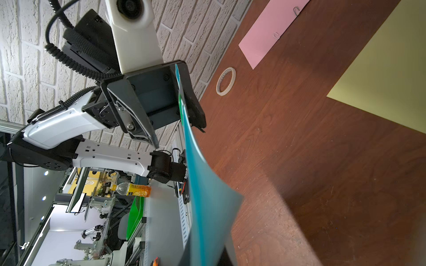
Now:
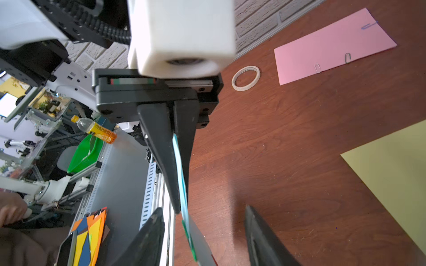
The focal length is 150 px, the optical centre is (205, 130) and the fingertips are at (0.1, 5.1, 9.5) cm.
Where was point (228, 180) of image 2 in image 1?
[241, 178]
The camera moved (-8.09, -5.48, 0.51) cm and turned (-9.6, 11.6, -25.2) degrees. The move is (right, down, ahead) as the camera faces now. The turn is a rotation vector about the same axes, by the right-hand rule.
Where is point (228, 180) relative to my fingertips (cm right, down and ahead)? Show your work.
In image 1: (241, 178)
Lens distortion: small
With the camera's turn undone = (241, 178) rotated by (9.6, -11.6, 25.2) degrees = (193, 155)
Shift in x = 193 - 228 = -35 px
Pixels from centre = 193 - 205 = -12 px
Depth = (focal length × move right - pixels from centre × move ahead) / shift = (150 × (-8.09) - (-12) × 0.51) / (-35) = (-1213.5 - (-6.12)) / (-35) = -1207.38 / (-35) = 34.5 cm
Right of the camera ≈ 5.3 cm
Down from the camera ≈ 10.7 cm
Offset = (right, down, depth) - fingertips = (5.3, 10.7, 34.5) - (0.1, 5.1, 9.5) = (5.2, 5.6, 25.0) cm
Between the fingers? no
